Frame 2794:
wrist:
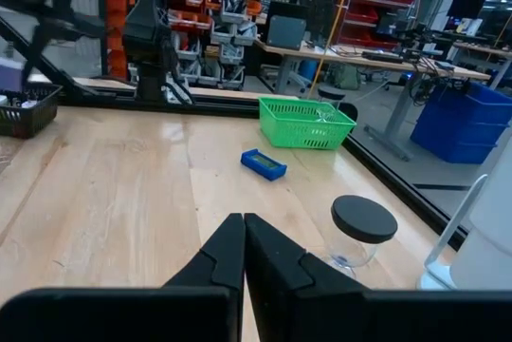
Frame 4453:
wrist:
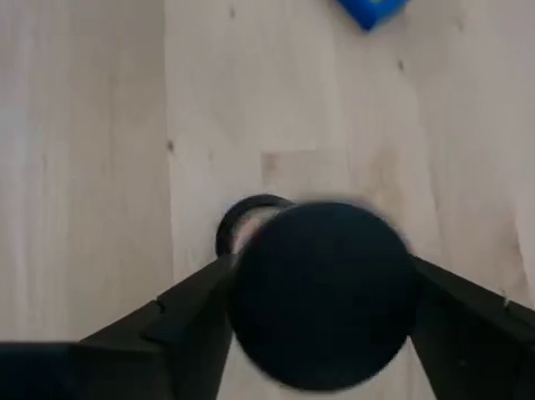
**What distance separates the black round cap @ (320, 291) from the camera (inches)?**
About 2.9 inches

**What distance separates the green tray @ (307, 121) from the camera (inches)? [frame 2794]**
About 20.2 inches

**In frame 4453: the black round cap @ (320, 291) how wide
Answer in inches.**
About 1.5 inches

